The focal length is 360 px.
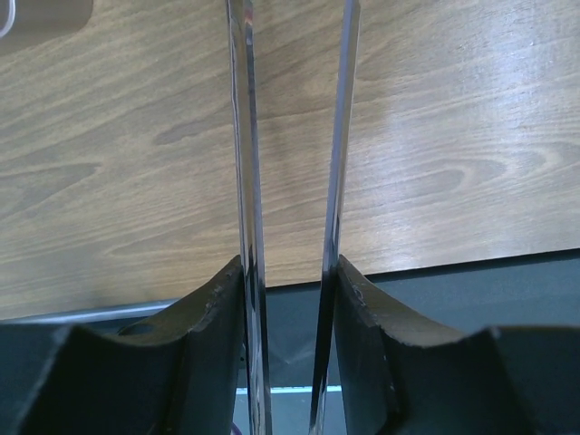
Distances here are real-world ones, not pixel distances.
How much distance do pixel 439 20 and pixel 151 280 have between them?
27.9cm

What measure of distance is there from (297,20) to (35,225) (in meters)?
0.265

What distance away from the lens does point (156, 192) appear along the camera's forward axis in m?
0.255

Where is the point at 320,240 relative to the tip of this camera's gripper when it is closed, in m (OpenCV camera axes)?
(0.021, -0.003, 0.106)

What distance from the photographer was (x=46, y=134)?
0.244 m

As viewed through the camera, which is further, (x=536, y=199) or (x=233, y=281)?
(x=536, y=199)

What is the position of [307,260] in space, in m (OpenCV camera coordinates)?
(0.011, 0.030, 0.266)

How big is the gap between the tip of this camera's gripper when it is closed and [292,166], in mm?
95

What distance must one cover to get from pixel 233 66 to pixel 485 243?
0.195m

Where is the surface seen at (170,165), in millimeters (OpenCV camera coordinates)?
(-84, -37, 241)

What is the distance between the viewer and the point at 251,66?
20.0 centimetres

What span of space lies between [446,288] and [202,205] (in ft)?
0.617

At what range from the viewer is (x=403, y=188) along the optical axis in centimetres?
22.4

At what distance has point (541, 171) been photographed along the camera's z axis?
20.5 cm

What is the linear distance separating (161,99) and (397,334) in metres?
0.205

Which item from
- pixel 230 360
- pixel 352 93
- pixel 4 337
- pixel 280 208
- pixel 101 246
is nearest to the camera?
pixel 4 337

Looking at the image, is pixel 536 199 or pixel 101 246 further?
pixel 101 246

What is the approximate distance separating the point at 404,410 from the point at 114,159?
0.247m

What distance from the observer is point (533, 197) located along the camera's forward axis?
21.4cm

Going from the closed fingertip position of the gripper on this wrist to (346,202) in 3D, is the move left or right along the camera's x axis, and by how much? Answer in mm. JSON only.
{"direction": "right", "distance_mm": 37}

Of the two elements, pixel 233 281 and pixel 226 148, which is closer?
pixel 233 281

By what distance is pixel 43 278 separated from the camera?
32.5 cm

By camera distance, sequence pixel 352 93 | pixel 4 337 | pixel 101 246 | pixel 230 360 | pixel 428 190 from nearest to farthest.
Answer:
pixel 4 337
pixel 230 360
pixel 352 93
pixel 428 190
pixel 101 246

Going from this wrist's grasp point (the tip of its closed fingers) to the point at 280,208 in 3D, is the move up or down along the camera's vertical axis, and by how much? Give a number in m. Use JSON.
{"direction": "up", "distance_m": 0.026}

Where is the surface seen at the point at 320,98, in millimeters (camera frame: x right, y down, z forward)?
(16, -70, 203)

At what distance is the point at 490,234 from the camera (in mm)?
231

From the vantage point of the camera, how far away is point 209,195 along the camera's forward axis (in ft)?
0.818
